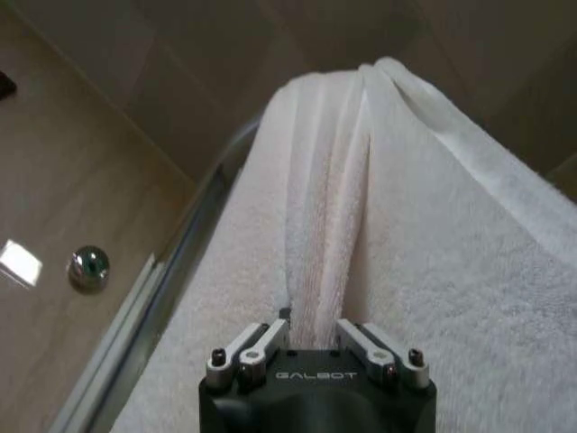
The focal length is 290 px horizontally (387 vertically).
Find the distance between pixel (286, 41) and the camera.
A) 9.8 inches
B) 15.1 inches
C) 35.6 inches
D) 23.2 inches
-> C
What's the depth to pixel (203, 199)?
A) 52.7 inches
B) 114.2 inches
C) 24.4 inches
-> C
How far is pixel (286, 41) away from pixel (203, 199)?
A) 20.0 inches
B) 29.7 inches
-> A
